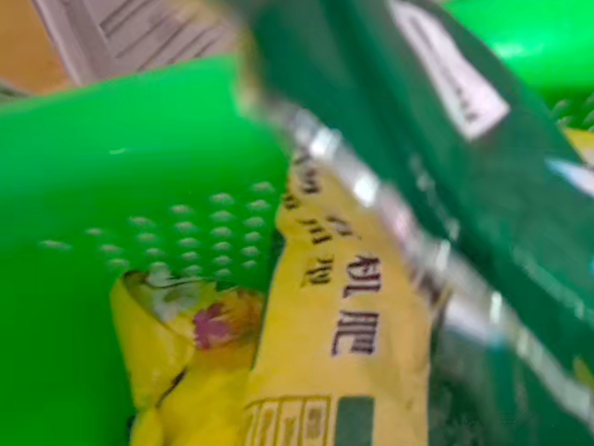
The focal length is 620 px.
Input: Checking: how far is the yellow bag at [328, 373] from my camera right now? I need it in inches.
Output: 3.7 in
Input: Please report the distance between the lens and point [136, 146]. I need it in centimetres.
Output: 10.6 cm
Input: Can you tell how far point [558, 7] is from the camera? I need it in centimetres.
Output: 9.6 cm
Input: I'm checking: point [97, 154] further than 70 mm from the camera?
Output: yep
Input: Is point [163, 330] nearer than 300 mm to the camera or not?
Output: yep
